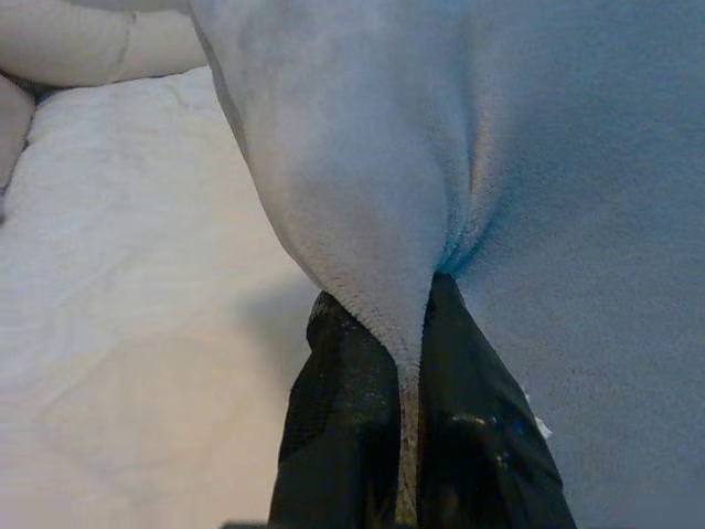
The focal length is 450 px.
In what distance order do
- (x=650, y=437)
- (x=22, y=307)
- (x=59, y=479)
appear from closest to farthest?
(x=650, y=437) < (x=59, y=479) < (x=22, y=307)

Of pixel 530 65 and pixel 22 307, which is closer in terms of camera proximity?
pixel 530 65

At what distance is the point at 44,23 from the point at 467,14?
1.079 m

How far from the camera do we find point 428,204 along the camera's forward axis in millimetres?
84

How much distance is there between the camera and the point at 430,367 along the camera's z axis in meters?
0.062

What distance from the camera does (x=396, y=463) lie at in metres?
0.064

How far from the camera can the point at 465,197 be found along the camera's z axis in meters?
0.095

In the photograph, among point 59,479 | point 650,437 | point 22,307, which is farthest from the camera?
point 22,307

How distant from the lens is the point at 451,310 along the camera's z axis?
0.069 m

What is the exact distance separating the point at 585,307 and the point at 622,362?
1.3cm

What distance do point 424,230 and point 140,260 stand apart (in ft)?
1.463

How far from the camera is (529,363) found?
9.8 cm

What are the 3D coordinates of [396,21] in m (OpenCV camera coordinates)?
(0.010, -0.053, 0.100)

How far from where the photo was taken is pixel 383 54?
9.7 cm

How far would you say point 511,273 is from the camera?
101 millimetres

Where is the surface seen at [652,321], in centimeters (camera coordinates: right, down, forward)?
(6.2, 1.2, 9.3)

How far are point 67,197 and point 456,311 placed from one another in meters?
0.657

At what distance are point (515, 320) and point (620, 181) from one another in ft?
0.124

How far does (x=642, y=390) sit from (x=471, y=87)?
0.071 meters

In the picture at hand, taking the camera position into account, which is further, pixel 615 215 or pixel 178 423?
pixel 178 423

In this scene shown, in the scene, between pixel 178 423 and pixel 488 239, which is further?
pixel 178 423

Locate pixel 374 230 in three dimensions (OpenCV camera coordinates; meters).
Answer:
(0.004, -0.005, 0.075)

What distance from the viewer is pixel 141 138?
733 mm
